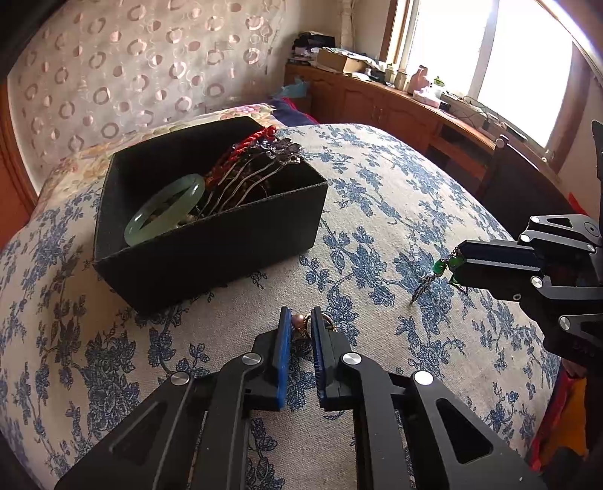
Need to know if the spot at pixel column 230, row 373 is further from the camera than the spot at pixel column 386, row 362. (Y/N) N.
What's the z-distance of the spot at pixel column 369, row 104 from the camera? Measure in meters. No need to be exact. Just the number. 1.20
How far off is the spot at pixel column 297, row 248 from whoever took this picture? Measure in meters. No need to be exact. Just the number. 0.15
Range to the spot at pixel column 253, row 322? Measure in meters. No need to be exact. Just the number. 0.13
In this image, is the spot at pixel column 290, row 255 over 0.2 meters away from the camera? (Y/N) N.
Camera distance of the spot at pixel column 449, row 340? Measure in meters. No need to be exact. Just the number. 0.13
